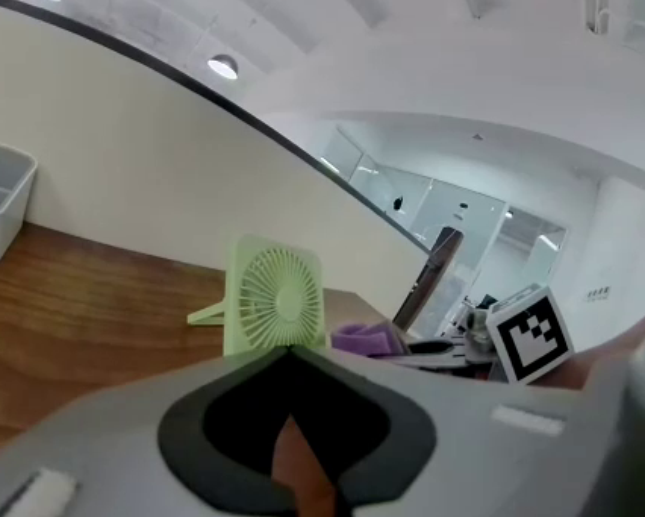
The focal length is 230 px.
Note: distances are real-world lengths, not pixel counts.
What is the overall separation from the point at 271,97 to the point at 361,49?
2061 millimetres

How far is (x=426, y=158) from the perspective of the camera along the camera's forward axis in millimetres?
3533

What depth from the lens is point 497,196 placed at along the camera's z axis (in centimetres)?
297.7

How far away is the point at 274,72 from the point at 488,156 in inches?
170.80

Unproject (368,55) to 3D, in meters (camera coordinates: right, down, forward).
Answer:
(0.697, -2.633, 2.344)

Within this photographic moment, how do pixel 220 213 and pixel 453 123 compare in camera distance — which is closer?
pixel 220 213

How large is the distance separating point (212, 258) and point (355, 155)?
407.3 centimetres

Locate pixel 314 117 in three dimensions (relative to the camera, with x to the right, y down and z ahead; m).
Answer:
(-0.080, -2.072, 2.998)

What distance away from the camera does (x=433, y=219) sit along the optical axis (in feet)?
11.879

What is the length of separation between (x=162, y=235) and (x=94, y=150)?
15.9 cm

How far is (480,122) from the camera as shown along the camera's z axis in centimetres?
153.6

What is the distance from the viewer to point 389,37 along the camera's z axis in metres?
2.147

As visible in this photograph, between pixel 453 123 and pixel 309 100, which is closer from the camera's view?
pixel 453 123

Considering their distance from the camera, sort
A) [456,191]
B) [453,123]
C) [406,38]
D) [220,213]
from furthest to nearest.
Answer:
1. [456,191]
2. [406,38]
3. [453,123]
4. [220,213]

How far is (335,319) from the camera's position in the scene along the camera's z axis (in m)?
0.484

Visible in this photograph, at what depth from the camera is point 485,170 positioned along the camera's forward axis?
2.973m

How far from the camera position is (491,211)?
3.039m
